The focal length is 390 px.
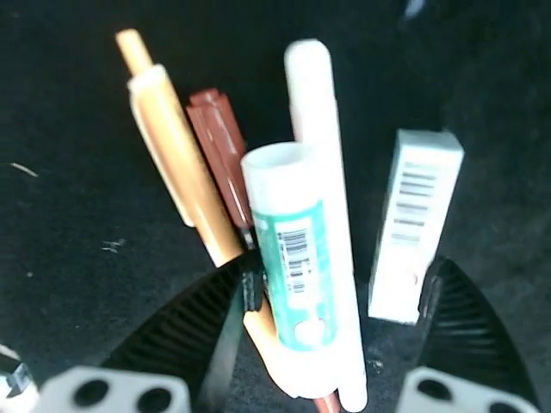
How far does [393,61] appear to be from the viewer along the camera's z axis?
0.361ft

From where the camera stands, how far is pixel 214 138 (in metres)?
0.115

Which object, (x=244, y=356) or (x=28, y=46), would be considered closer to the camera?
(x=28, y=46)

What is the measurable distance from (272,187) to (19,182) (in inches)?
3.55

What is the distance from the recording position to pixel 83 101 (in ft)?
0.386

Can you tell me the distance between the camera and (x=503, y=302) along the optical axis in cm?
14.5

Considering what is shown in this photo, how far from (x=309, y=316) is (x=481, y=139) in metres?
0.076

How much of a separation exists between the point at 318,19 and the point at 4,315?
16.3 centimetres

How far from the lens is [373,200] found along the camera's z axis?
129mm

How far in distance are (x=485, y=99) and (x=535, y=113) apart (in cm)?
1.6

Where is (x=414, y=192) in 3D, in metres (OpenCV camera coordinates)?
(0.038, -0.004, 0.113)

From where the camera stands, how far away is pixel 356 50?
0.358ft

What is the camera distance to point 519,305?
146 mm

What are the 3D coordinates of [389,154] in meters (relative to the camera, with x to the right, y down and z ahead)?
(0.033, -0.016, 0.122)

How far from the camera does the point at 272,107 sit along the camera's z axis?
0.116 metres

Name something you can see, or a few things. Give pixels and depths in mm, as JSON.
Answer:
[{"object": "long white plastic pen", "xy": [318, 129], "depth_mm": 110}, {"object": "teal label", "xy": [293, 249], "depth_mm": 111}, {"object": "orange plastic pen", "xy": [168, 146], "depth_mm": 117}, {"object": "small white boxed eraser", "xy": [413, 224], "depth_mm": 117}]

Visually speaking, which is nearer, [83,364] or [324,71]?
[324,71]

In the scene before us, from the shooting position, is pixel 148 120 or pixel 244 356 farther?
pixel 244 356
